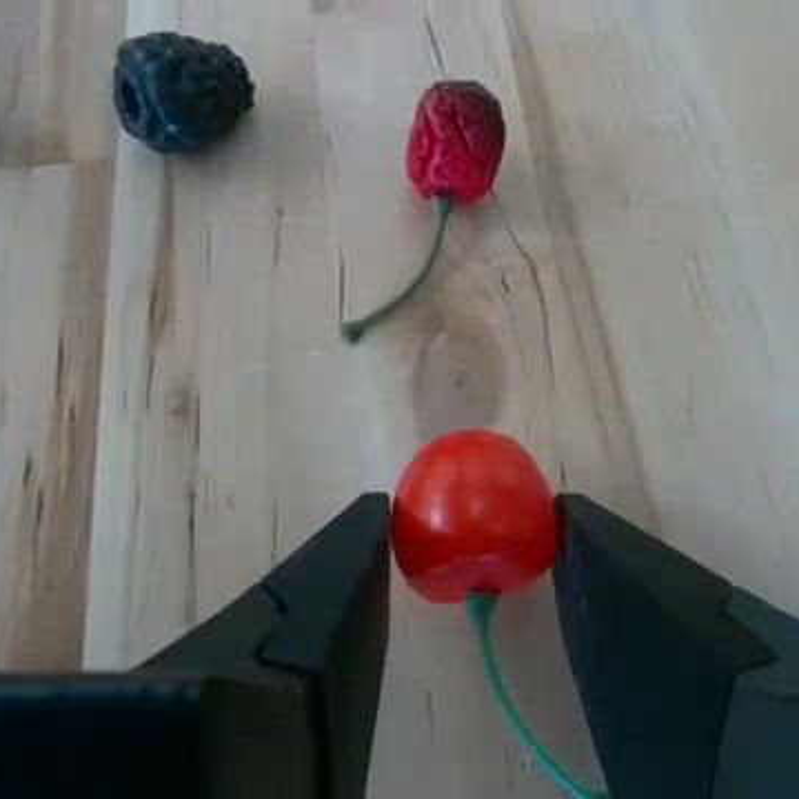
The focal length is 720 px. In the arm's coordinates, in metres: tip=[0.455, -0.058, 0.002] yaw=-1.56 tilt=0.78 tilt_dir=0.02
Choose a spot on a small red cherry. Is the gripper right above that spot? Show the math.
Small red cherry: pixel (476, 511)
Spot straight below the gripper: (484, 531)
Offset right in the image ≈ -0.002 m
Offset up in the image ≈ -0.002 m
Image right, in the arm's axes = (cos(yaw), sin(yaw)) = (cos(-1.56), sin(-1.56)) = (0.011, -1.000)
Image up, in the arm's axes = (-sin(yaw), cos(yaw)) = (1.000, 0.011)
Move = offset right × image right + offset up × image up = -0.002 × (0.011, -1.000) + (-0.002) × (1.000, 0.011) = (-0.002, 0.002) m
New position = tip + move = (0.455, -0.058) + (-0.002, 0.002) = (0.453, -0.056) m
Distance to move = √((-0.002)² + 0.002²) = 0.003 m
Lined up (within 0.02 m)? 0.003 < 0.02, so yes
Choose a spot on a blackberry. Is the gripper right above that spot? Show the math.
Blackberry: pixel (183, 89)
Spot straight below the gripper: (484, 531)
Offset right in the image ≈ -0.055 m
Offset up in the image ≈ 0.085 m
Image right, in the arm's axes = (cos(yaw), sin(yaw)) = (cos(-1.56), sin(-1.56)) = (0.011, -1.000)
Image up, in the arm's axes = (-sin(yaw), cos(yaw)) = (1.000, 0.011)
Move = offset right × image right + offset up × image up = -0.055 × (0.011, -1.000) + 0.085 × (1.000, 0.011) = (0.084, 0.056) m
New position = tip + move = (0.455, -0.058) + (0.084, 0.056) = (0.539, -0.002) m
Distance to move = √(0.084² + 0.056²) = 0.101 m
Lined up (within 0.02 m)? 0.101 ≥ 0.02, so no
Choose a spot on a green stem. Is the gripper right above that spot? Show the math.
Green stem: pixel (507, 689)
Spot straight below the gripper: (484, 531)
Offset right in the image ≈ 0.004 m
Offset up in the image ≈ -0.022 m
Image right, in the arm's axes = (cos(yaw), sin(yaw)) = (cos(-1.56), sin(-1.56)) = (0.011, -1.000)
Image up, in the arm's axes = (-sin(yaw), cos(yaw)) = (1.000, 0.011)
Move = offset right × image right + offset up × image up = 0.004 × (0.011, -1.000) + (-0.022) × (1.000, 0.011) = (-0.022, -0.004) m
New position = tip + move = (0.455, -0.058) + (-0.022, -0.004) = (0.433, -0.062) m
Distance to move = √((-0.022)² + (-0.004)²) = 0.022 m
Lined up (within 0.02 m)? 0.022 ≥ 0.02, so no
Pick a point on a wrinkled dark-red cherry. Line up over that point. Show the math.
Wrinkled dark-red cherry: pixel (458, 136)
Spot straight below the gripper: (484, 531)
Offset right in the image ≈ -0.002 m
Offset up in the image ≈ 0.072 m
Image right, in the arm's axes = (cos(yaw), sin(yaw)) = (cos(-1.56), sin(-1.56)) = (0.011, -1.000)
Image up, in the arm's axes = (-sin(yaw), cos(yaw)) = (1.000, 0.011)
Move = offset right × image right + offset up × image up = -0.002 × (0.011, -1.000) + 0.072 × (1.000, 0.011) = (0.072, 0.003) m
New position = tip + move = (0.455, -0.058) + (0.072, 0.003) = (0.527, -0.055) m
Distance to move = √(0.072² + 0.003²) = 0.072 m
Lined up to begin with (within 0.02 m)? 0.072 ≥ 0.02, so no
